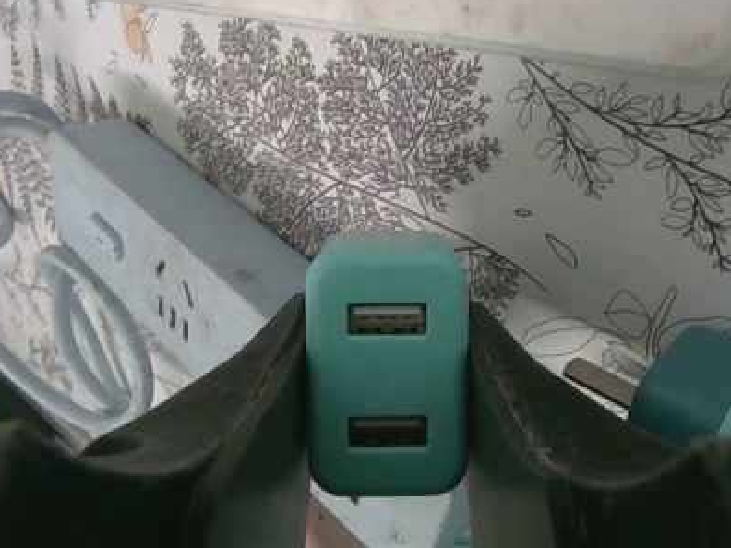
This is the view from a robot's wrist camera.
What's the z-distance of the blue-grey power strip at x=172, y=244 from the camera?
7.9 in
Depth of the teal two-port plug at x=386, y=362 from the viewer?
4.5 in
Is the spot at pixel x=671, y=120 less than 6 in away from where the picture was taken?
yes
Which is nearer in depth, the spot at pixel x=648, y=93 or the spot at pixel x=61, y=491?
the spot at pixel x=61, y=491
What's the length of the vector from the teal two-port plug at x=386, y=362 to the blue-grey power strip at x=172, y=244?
4.1 in
